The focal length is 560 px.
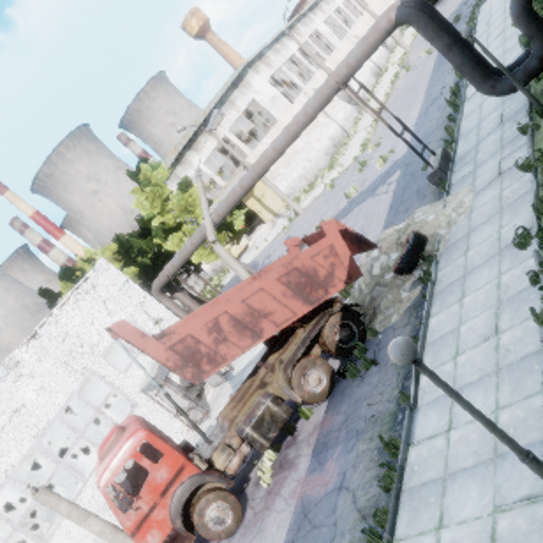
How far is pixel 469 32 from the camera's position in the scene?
1655 cm

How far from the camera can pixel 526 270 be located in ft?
39.6

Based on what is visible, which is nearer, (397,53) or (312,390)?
(312,390)

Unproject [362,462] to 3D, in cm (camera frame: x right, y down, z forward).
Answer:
(190, 408, 1185)

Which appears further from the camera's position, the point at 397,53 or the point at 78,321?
the point at 397,53

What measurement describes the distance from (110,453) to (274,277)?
626 centimetres

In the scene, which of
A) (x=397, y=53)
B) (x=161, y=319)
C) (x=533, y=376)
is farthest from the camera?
(x=397, y=53)

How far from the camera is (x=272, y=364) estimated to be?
15675 millimetres

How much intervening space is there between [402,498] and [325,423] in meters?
4.63

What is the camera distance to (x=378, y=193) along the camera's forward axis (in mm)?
26970

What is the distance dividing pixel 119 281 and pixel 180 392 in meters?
6.35

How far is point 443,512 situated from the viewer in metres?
8.97

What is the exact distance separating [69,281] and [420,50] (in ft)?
113

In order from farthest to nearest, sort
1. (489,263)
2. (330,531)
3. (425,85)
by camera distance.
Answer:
(425,85) > (489,263) > (330,531)

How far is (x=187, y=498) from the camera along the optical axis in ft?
46.8

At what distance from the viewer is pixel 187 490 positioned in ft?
45.2

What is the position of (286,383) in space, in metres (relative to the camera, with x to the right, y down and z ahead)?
(0.38, 3.03, 15.01)

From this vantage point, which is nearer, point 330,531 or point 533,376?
point 533,376

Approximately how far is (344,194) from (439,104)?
6.38 metres

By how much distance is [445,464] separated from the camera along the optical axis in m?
9.75

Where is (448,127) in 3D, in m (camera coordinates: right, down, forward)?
(7.06, -5.70, 23.46)

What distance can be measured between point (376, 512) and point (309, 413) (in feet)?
18.4

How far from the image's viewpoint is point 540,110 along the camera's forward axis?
17051 mm
